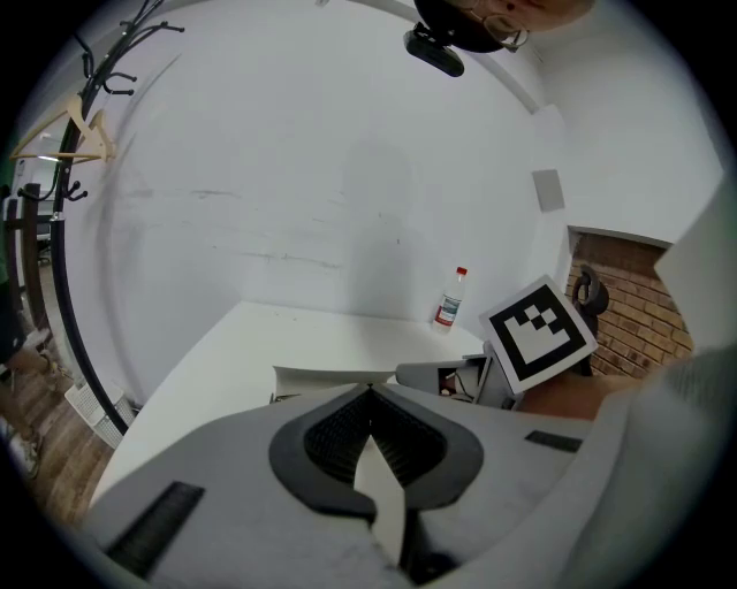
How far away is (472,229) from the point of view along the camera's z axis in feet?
1.995

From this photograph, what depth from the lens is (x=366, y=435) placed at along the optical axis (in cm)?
9.4

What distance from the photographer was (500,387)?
9.9 cm

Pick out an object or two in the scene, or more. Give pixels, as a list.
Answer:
- case [328, 376]
- coat stand [80, 127]

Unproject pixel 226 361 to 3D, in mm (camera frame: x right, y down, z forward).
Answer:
(-243, 114, 233)

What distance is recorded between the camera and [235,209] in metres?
0.381

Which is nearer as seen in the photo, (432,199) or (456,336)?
(432,199)

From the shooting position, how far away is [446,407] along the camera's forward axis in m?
0.072

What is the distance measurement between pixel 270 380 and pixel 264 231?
384mm

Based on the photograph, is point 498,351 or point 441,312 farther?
point 441,312

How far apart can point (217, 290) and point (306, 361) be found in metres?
0.379

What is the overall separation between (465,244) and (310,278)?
1.909 feet

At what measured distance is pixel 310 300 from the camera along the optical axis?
509 millimetres

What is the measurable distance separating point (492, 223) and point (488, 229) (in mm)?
35

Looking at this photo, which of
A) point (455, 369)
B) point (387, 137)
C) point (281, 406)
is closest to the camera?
point (281, 406)

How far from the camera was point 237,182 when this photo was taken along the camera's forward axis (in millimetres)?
361

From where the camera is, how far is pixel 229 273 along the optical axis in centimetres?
41.9

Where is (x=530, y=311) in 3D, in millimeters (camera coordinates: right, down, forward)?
(116, 12, 99)
